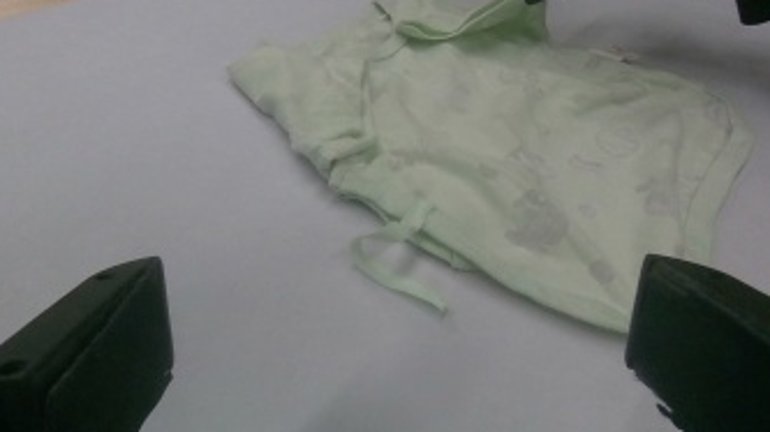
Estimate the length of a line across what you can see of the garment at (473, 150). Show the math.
Physical size ≈ 22.4 cm
Endpoints: (267, 47), (695, 261)
Apparent size = √((695 - 267)² + (261 - 47)²) = 479 px
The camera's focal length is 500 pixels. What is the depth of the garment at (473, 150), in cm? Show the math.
Distance = focal length · physical size / apparent size = 500 · 22.4 / 479 = 23.4 cm
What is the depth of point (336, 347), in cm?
16.4
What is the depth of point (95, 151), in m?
0.231
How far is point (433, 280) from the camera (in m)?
0.184
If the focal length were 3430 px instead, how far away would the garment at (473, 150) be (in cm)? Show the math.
Distance = focal length · physical size / apparent size = 3430 · 22.4 / 479 = 160.4 cm
